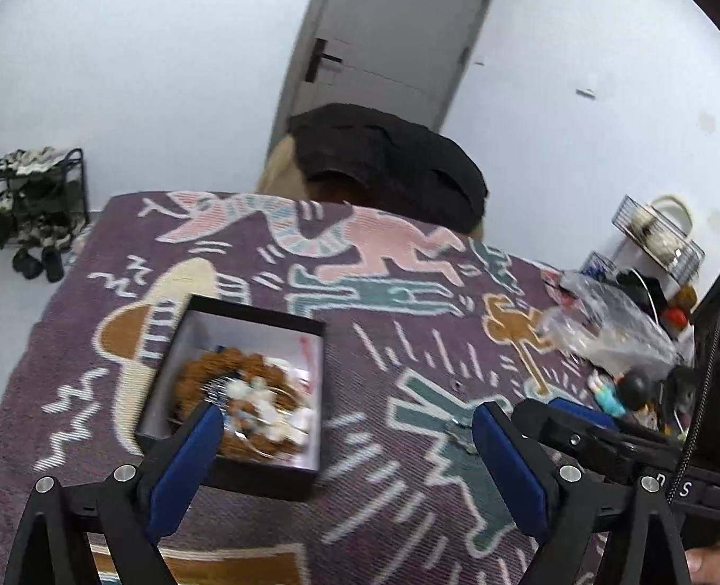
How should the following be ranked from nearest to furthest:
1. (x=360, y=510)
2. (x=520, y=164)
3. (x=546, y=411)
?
(x=546, y=411)
(x=360, y=510)
(x=520, y=164)

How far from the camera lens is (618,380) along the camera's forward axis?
334mm

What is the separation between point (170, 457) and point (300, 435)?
0.425 ft

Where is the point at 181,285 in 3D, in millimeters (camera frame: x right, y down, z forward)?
(-179, -9, 292)

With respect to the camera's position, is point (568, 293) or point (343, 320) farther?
point (568, 293)

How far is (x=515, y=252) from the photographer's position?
1186mm

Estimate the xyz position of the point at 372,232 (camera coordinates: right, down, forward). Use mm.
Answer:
(18, -88, 472)

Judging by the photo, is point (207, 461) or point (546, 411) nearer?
point (207, 461)

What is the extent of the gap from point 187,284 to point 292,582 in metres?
0.280

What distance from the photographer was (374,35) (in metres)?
1.222

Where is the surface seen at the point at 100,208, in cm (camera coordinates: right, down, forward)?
(-142.6, -49.7, 133.6)

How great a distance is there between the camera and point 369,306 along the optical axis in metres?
0.361

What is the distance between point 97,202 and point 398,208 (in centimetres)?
167.9

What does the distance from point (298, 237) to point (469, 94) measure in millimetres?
1528

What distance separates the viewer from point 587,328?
0.440 metres

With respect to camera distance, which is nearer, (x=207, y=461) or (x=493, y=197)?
(x=207, y=461)

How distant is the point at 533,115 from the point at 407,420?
53.01 inches

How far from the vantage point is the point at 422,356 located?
325 mm

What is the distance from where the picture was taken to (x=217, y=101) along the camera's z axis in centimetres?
125.3

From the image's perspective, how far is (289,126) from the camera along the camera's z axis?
62.2 cm

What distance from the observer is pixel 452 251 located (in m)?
0.524

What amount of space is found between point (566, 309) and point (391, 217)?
325 millimetres

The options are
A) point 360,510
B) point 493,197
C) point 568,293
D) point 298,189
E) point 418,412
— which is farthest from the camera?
point 493,197
